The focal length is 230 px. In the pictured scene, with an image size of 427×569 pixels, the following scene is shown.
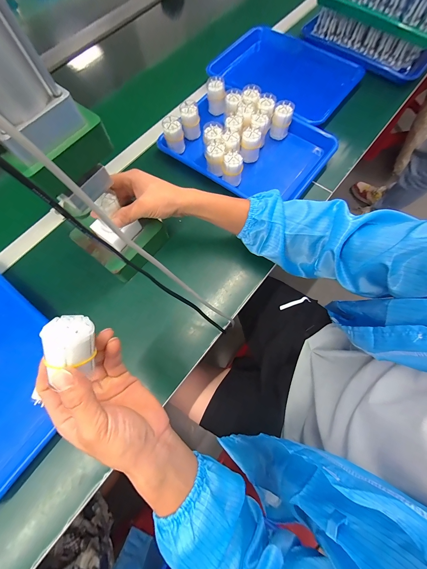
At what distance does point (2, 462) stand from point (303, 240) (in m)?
0.576

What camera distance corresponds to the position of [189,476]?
0.807ft

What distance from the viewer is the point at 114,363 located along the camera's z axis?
250 mm

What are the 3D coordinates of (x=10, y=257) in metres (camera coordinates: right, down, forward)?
(-0.395, -0.053, 0.449)

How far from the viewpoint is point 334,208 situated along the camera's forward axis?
0.350 m

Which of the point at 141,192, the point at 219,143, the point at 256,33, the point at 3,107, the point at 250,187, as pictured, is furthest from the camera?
the point at 256,33

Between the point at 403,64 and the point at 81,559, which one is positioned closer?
the point at 81,559

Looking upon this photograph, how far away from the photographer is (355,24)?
59.2cm

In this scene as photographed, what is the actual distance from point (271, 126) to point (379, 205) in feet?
3.056

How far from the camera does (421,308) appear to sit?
0.833 feet

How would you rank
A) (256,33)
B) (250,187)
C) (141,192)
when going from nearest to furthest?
(141,192) → (250,187) → (256,33)

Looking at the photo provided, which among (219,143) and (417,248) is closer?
(417,248)

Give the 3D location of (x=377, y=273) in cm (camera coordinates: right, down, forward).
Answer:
(21.3, -1.4, 29.9)

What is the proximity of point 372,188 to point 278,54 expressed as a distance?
92.4 cm

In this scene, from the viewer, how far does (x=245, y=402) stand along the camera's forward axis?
0.519 metres

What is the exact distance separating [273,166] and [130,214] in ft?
1.289

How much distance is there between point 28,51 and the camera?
179mm

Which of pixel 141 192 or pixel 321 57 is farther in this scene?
pixel 321 57

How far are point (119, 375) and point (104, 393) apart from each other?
2.2 centimetres

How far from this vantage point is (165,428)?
0.795ft

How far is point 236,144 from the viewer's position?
45.4 cm

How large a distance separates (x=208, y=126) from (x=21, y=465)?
2.231 ft

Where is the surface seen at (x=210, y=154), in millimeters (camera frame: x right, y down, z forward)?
(-6, -252, 448)
